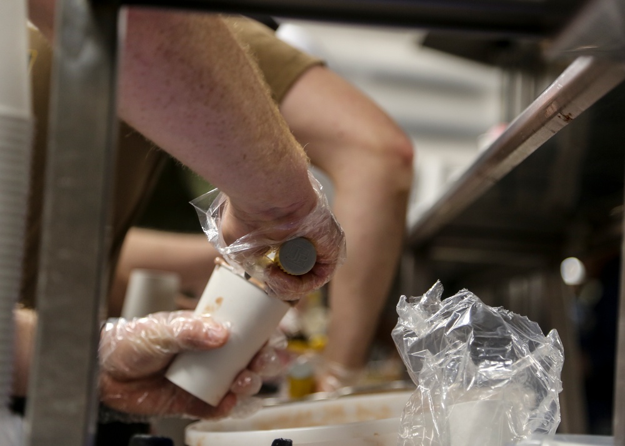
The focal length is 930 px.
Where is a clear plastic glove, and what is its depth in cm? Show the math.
Pixel: (152, 358)
Edges: (99, 357), (278, 371)
Apparent span = sqrt((278 - 99)^2 + (371 - 357)^2) = 180 px
Physical span: about 15.0 cm
Depth = focal length * physical span / apparent span = 930 * 15.0 / 180 = 77.5 cm
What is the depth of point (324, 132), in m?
0.978
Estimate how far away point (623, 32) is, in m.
0.520
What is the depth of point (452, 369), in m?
0.662
